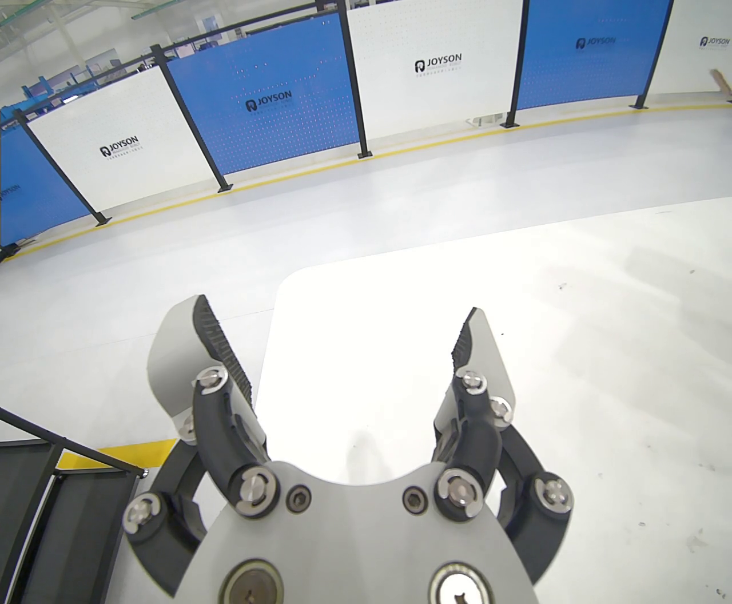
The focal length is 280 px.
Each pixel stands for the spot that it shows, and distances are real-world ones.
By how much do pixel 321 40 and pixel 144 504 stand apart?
9.570 ft

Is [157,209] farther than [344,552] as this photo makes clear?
Yes

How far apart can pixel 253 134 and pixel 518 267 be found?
9.092ft

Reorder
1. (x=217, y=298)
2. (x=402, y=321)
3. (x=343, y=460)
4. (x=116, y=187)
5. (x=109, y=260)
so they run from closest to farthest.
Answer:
(x=343, y=460) → (x=402, y=321) → (x=217, y=298) → (x=109, y=260) → (x=116, y=187)

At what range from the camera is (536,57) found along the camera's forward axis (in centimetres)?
223.0

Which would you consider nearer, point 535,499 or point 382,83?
point 535,499

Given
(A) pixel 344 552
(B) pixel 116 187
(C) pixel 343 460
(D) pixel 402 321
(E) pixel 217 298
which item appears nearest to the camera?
(A) pixel 344 552

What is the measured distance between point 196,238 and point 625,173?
328.2 centimetres

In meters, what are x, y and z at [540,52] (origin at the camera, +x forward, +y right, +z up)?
(2.204, 1.623, 2.262)

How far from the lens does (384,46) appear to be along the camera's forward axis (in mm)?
2112

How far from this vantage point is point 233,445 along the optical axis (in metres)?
0.071

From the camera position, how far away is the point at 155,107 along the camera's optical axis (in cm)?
209.3

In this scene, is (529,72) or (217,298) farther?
(529,72)

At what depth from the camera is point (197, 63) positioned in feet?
6.521

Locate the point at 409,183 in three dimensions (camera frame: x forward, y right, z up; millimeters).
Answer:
(2199, 431, 1020)

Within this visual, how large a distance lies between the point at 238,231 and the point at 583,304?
2.258 m

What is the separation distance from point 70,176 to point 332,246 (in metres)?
2.623

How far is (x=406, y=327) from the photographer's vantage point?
339 mm

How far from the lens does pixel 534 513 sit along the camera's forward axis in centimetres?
6.6

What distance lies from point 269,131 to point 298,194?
64.2 centimetres

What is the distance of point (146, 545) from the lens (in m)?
0.060

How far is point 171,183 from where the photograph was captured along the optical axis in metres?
2.499

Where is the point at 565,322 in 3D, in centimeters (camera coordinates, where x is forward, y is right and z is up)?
(30.5, 23.9, -1.5)
